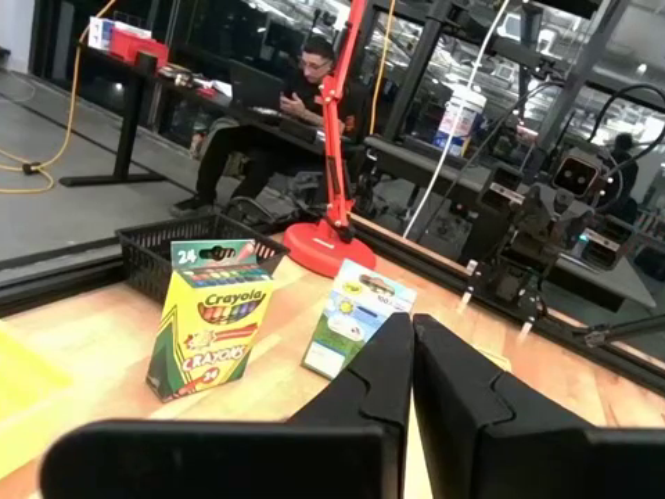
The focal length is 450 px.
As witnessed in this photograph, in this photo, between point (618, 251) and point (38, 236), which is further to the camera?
point (38, 236)

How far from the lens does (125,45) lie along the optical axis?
6.755 feet

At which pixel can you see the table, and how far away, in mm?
(438, 333), 91 mm

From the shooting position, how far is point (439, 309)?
0.661m

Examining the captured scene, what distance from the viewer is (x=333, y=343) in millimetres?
404

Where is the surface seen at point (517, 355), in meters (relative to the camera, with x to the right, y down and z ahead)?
(0.259, 0.149, 0.608)

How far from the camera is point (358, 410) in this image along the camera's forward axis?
0.060m

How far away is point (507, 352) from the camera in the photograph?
23.71 inches

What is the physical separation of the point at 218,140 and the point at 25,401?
207.9 cm

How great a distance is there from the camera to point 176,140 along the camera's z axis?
317.0cm

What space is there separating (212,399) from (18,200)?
2.032 metres

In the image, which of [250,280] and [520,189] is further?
[520,189]

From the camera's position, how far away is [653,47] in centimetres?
281.7

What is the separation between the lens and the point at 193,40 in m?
3.048

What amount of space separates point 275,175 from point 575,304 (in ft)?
5.513

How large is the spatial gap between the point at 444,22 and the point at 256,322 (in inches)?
39.86

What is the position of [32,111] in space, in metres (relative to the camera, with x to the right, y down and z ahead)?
(-1.911, -0.881, 3.002)

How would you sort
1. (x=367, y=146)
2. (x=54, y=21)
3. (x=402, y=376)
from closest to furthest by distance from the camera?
(x=402, y=376) → (x=367, y=146) → (x=54, y=21)
